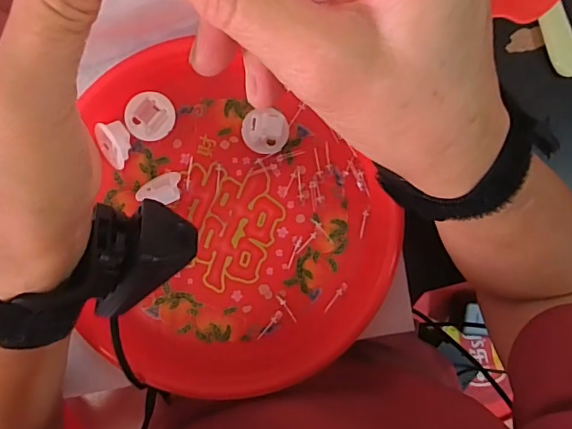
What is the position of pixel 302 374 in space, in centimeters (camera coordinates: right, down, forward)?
(1.2, 11.0, 34.3)

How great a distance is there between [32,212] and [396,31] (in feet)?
0.40

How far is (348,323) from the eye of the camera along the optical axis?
1.140ft

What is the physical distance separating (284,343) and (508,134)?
236mm

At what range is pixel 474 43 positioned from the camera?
13.5cm

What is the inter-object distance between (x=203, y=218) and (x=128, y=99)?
96 mm

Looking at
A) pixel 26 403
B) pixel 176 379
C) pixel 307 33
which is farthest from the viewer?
pixel 176 379

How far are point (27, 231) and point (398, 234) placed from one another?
0.24m

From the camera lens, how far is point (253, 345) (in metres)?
0.36

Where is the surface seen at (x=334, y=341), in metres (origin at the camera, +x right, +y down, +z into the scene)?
(0.034, 0.088, 0.346)

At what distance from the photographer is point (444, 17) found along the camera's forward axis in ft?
0.42

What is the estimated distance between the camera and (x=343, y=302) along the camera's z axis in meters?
0.36

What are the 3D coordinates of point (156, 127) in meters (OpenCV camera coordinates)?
(-0.089, -0.059, 0.340)

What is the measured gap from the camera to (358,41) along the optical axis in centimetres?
13.1

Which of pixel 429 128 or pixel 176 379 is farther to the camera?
pixel 176 379

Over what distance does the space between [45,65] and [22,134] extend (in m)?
0.02

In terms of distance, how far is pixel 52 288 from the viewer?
0.20 metres

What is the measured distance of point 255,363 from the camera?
0.35 meters

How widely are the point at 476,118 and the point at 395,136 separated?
0.03m

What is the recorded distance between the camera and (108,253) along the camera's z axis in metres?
0.23

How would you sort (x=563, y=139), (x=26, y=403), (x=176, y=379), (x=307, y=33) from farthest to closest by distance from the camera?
(x=563, y=139)
(x=176, y=379)
(x=26, y=403)
(x=307, y=33)

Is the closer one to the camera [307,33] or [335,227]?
[307,33]

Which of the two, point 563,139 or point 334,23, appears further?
point 563,139
